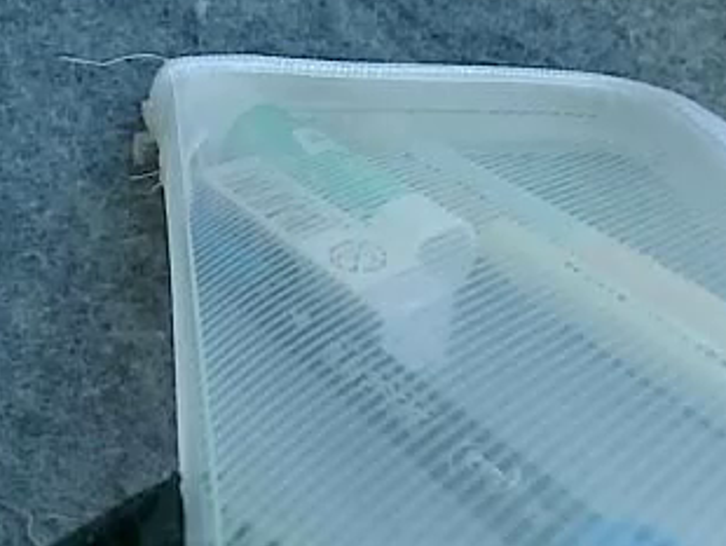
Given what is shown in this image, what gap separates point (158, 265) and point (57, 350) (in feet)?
0.103

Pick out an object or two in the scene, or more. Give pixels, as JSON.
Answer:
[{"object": "pale pen", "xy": [663, 324]}]

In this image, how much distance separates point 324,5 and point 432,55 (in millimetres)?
28

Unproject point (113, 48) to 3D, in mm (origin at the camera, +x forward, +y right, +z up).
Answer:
(253, -60, 54)

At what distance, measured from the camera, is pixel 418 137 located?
0.817 feet

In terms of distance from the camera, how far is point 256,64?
0.244 m

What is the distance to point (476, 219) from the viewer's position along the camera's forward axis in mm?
229

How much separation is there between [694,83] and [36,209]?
16.1cm

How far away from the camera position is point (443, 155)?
0.245 metres

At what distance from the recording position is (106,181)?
25.0cm

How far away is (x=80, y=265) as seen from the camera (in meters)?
0.247

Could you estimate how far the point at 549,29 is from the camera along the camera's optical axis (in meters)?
0.269

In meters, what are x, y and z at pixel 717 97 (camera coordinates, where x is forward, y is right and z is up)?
(0.274, 0.084, 0.041)

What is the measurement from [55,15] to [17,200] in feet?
0.148

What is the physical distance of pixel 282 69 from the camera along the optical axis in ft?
0.801
